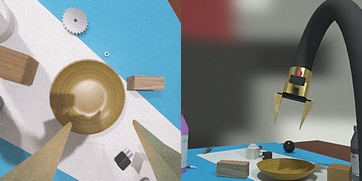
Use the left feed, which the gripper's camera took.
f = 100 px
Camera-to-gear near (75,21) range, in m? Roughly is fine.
0.24
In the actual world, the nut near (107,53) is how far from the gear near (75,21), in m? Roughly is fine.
0.10
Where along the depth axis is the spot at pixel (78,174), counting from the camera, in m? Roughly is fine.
0.24
